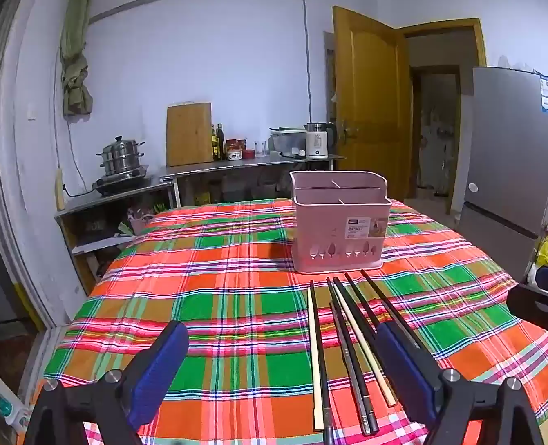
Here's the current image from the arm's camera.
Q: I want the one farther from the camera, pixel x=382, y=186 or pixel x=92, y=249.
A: pixel x=92, y=249
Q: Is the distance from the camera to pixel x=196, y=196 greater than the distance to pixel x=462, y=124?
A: no
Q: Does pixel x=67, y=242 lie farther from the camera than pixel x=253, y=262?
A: yes
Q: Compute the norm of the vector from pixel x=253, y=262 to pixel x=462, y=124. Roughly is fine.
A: about 3217 millimeters
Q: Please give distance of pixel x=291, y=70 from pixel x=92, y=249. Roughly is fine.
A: about 1891 millimeters
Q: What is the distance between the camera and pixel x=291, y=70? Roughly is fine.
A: about 1749 millimeters
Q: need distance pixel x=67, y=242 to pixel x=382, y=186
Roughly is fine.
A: about 1569 millimeters
